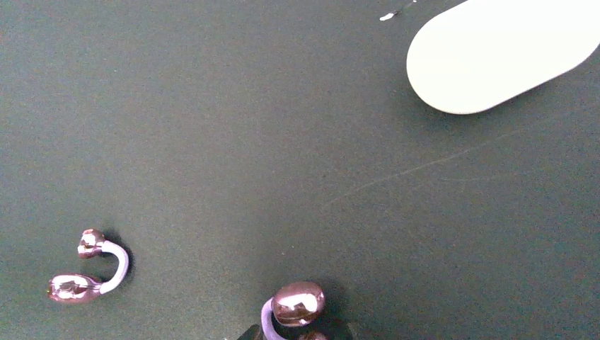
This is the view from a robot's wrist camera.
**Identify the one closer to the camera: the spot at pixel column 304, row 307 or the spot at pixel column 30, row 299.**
The spot at pixel column 304, row 307.

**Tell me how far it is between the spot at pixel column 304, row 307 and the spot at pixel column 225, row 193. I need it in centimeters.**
~5.6 centimeters.

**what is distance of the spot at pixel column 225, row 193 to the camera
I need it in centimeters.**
~13.0 centimeters.

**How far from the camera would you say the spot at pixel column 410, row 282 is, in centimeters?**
~11.1 centimeters.

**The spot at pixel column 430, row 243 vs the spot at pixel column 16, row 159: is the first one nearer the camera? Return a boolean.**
True

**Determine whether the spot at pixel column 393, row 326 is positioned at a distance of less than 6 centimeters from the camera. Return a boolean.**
False

